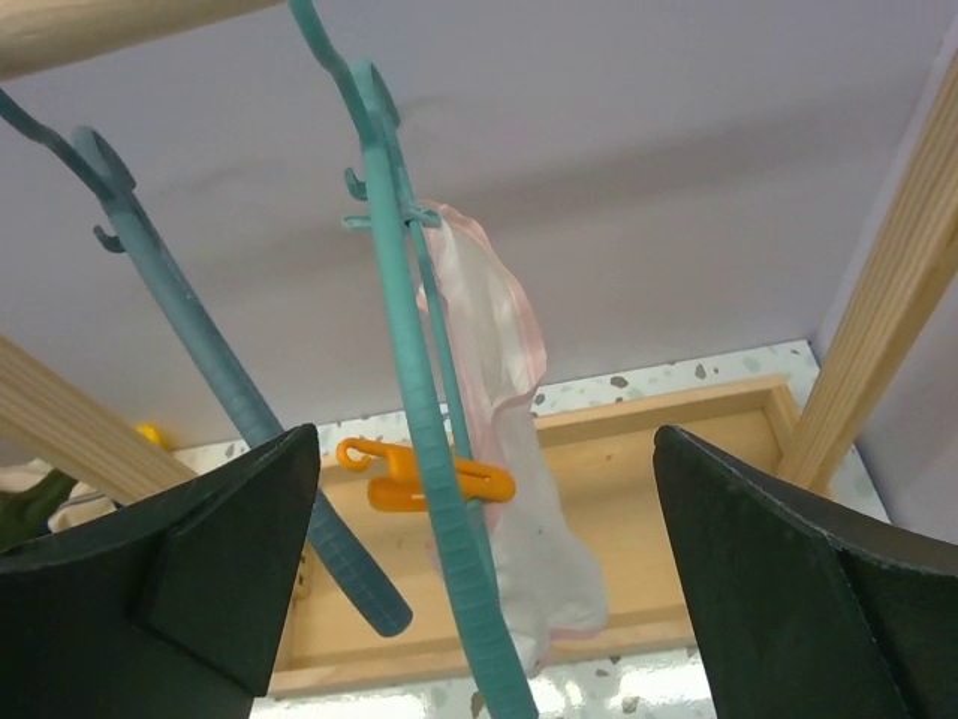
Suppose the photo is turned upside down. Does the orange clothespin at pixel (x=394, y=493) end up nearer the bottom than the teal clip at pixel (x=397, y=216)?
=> no
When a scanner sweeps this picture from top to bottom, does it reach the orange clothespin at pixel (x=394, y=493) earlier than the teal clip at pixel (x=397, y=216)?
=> no
